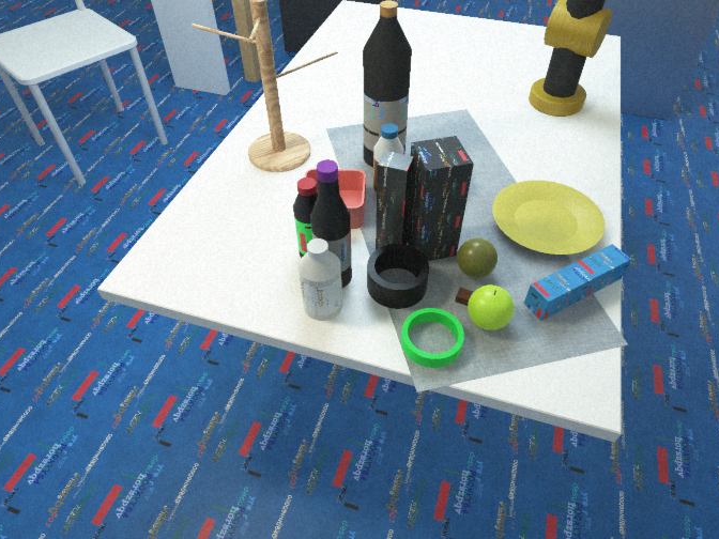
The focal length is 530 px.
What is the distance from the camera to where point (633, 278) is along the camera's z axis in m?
1.787

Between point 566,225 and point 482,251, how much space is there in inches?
9.05

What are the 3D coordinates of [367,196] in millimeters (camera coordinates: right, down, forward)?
(16, -144, 1037)

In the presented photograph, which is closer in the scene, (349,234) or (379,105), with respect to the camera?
(349,234)

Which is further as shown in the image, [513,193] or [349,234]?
[513,193]

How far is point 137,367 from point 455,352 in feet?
3.761

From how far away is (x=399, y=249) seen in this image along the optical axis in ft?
2.871

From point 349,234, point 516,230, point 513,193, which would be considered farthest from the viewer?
point 513,193

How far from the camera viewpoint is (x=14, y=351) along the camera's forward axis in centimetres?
161.6

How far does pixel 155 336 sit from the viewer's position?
164.7 cm

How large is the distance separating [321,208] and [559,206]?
499 mm

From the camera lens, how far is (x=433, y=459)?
4.531 ft

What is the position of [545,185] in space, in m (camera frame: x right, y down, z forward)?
(0.363, -0.164, 1.031)

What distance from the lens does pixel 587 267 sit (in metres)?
0.841

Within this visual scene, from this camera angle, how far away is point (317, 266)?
76.1cm

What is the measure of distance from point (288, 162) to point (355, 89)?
34.0 cm

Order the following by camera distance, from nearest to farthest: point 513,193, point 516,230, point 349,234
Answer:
point 349,234 → point 516,230 → point 513,193

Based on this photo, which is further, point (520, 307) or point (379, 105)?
point (379, 105)

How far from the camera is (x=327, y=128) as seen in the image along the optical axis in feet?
3.910

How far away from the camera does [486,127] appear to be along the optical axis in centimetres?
119.1

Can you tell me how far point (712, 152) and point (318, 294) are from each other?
2217 mm

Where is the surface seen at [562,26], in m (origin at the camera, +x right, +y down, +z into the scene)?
(0.423, -0.507, 1.099)

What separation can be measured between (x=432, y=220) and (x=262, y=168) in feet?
1.368
